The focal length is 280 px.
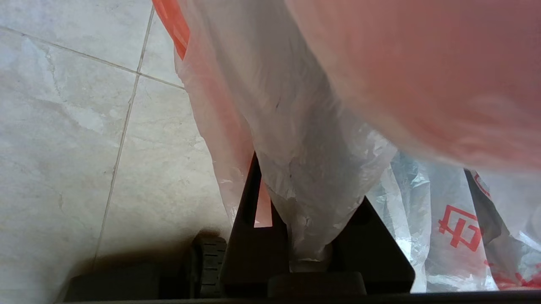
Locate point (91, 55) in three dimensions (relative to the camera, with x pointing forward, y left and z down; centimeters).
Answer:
(30.3, 19.8, -11.3)

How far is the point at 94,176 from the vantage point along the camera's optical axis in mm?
426

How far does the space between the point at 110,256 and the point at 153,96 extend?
41.0cm

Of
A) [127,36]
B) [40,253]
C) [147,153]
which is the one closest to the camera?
[127,36]

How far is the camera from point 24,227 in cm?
47.3

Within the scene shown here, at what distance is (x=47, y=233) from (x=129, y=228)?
0.137 metres

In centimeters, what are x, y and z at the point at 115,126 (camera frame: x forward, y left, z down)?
(37.1, 20.9, -4.1)

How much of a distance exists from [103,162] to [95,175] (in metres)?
0.031

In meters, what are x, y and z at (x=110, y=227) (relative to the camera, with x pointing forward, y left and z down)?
(0.514, 0.298, 0.133)

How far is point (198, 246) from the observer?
540 millimetres

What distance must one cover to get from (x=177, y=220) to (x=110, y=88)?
28.7 cm

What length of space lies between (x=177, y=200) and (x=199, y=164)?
0.100 metres

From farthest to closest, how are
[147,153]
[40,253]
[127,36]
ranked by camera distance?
[40,253] → [147,153] → [127,36]

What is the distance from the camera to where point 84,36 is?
290 millimetres

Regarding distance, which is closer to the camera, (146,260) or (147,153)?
(147,153)

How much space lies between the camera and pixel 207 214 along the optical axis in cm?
53.8

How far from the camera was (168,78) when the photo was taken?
33.6cm

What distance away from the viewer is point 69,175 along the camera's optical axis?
416 millimetres

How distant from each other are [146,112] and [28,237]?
1.184 feet

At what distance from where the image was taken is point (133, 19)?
0.284 m

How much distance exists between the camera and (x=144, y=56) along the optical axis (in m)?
0.313

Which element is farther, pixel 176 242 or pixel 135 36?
pixel 176 242
